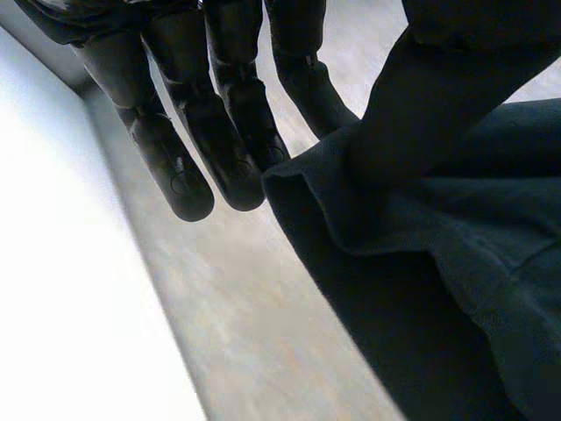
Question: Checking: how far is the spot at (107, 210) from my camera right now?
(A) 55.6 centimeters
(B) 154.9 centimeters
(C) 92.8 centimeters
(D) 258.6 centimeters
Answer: (C)

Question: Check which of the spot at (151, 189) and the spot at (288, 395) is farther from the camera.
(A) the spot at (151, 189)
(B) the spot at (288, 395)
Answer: (A)

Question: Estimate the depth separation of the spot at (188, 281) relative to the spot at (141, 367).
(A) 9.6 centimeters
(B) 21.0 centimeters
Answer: (B)

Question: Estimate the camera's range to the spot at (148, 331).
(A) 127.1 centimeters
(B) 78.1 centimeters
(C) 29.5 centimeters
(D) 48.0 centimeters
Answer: (B)

